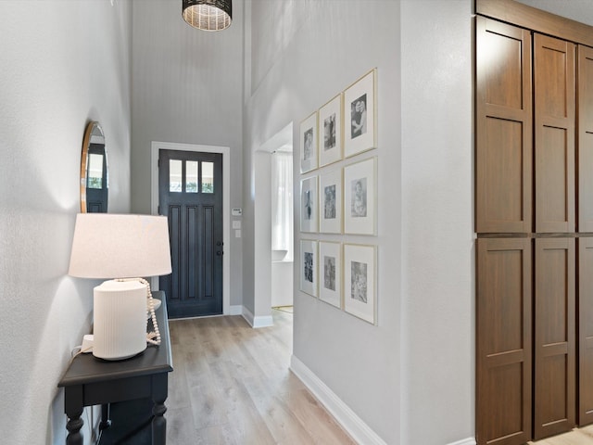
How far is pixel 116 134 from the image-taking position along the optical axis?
3047 mm

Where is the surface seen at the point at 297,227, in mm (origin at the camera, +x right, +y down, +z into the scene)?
(12, 43, 3061)

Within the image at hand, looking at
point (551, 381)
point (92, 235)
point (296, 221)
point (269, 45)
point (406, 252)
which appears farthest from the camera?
point (269, 45)

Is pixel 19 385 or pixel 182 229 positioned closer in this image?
pixel 19 385

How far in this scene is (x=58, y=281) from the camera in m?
1.29

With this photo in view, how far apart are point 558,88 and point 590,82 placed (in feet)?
0.98

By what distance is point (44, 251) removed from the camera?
3.67ft

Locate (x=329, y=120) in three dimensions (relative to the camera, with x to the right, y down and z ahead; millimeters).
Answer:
(224, -696, 2443)

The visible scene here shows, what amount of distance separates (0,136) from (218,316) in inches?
171

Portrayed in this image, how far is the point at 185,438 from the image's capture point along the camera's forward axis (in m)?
2.14

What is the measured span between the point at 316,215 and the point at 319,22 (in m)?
1.41

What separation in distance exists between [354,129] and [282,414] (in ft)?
6.27

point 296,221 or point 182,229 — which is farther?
point 182,229

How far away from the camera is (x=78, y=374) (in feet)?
4.09

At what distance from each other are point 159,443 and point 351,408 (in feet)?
3.93

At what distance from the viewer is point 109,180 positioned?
2531 millimetres

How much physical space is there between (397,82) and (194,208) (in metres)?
3.58

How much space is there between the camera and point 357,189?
212cm

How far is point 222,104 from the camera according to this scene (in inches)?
194

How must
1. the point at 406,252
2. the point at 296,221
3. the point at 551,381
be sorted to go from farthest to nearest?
the point at 296,221
the point at 551,381
the point at 406,252

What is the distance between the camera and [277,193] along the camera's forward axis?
19.1 ft

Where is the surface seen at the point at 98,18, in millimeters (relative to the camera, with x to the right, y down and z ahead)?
(-1149, -1187, 2088)

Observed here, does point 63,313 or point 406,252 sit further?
point 406,252
